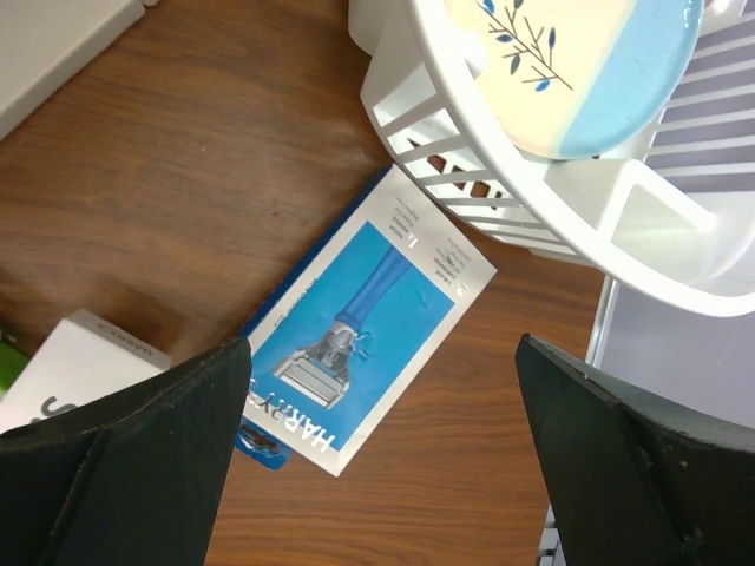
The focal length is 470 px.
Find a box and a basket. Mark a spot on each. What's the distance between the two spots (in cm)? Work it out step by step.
Box: pixel (347, 330), depth ≈ 31.3 cm
Basket: pixel (656, 212), depth ≈ 31.5 cm
Gap across the image ≈ 22.6 cm
Depth gap = 31.5 − 31.3 = 0.2 cm
Straight-line distance = √(gap across the image² + depth gap²) = √(22.6² + 0.2²) = 22.6 cm
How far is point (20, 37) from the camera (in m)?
0.242
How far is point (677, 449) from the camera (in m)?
0.068
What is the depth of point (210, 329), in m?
0.313
